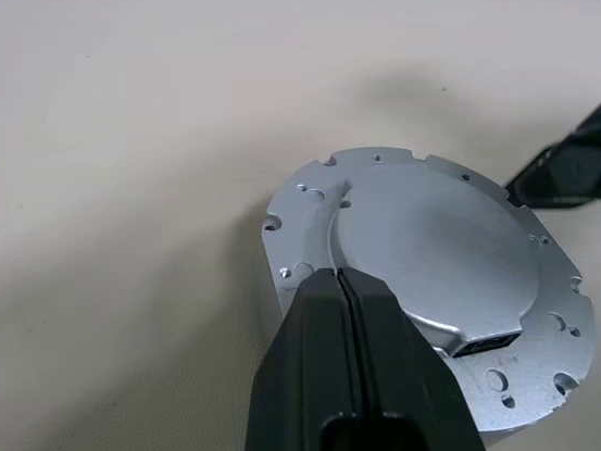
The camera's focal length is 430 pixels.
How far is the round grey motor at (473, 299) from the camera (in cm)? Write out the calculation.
Physical size ≈ 9.3 cm
Edge pixels: (268, 208), (592, 353)
Size in the image = √((592 − 268)² + (353 − 208)²) = 355 px
Distance = focal length × physical size ÷ size in the image = 430 × 9.3 ÷ 355 = 11.3 cm
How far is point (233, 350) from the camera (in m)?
0.123
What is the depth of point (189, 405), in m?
0.111
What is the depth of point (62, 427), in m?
0.101
